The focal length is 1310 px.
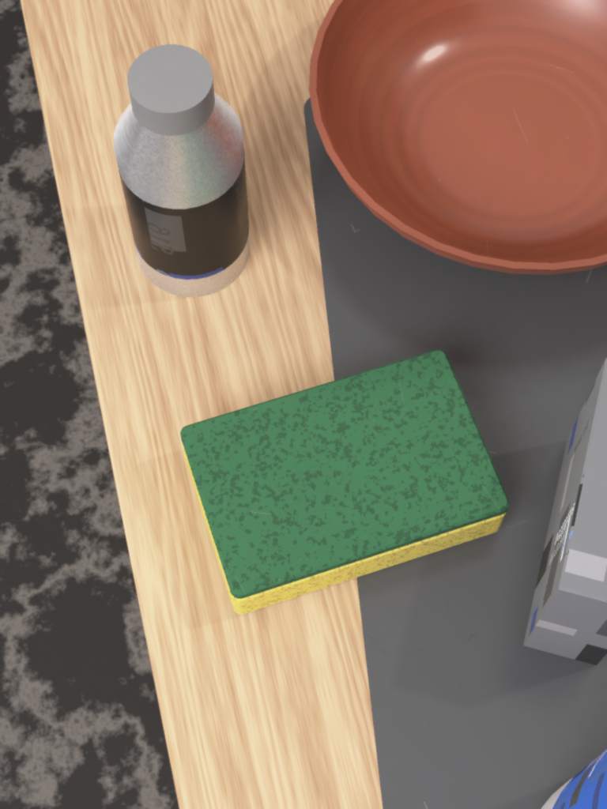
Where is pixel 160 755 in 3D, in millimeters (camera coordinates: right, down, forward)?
(-150, 366, 1369)

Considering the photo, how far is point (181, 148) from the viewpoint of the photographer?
470 mm

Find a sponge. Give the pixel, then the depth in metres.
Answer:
(342,480), 0.489 metres

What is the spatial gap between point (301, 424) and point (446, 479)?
58mm

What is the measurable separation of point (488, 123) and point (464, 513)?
7.69 inches

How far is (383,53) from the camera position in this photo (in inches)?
23.03

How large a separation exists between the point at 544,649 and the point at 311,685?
3.45 inches

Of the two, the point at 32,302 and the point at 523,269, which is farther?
the point at 32,302

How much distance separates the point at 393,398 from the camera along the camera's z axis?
0.503m

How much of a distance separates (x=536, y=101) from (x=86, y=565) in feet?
3.223

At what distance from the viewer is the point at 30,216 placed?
164.2 cm

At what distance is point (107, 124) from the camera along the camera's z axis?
0.590 metres

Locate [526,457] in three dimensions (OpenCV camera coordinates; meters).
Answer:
(0.089, 0.021, 0.522)

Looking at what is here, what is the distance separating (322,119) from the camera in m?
0.538

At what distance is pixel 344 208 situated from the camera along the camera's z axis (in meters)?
0.571

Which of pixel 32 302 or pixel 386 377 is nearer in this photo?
pixel 386 377

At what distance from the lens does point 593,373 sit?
0.538 metres

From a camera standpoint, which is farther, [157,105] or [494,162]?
[494,162]
